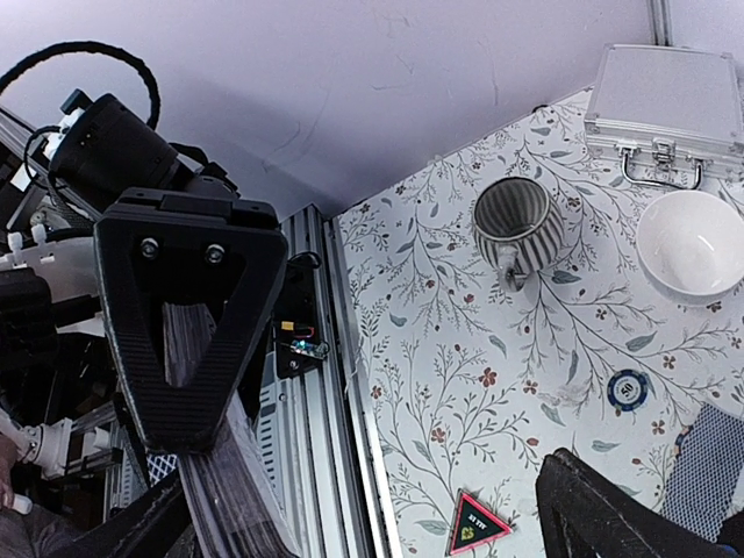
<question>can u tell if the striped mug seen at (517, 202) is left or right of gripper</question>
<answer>Pretty sure it's right.</answer>
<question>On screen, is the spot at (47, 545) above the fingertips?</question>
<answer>No.</answer>
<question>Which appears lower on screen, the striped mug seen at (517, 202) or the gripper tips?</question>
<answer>The gripper tips are lower in the photo.</answer>
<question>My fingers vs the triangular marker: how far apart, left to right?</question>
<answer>Just about 9.3 centimetres to the right.</answer>
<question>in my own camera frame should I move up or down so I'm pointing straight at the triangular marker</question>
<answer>Down.</answer>
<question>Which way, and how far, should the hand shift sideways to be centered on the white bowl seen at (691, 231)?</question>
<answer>Estimate: 31.7 centimetres to the right.</answer>
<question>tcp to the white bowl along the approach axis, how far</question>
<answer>Around 23.4 centimetres to go.</answer>
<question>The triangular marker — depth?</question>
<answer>30.3 centimetres, roughly.</answer>
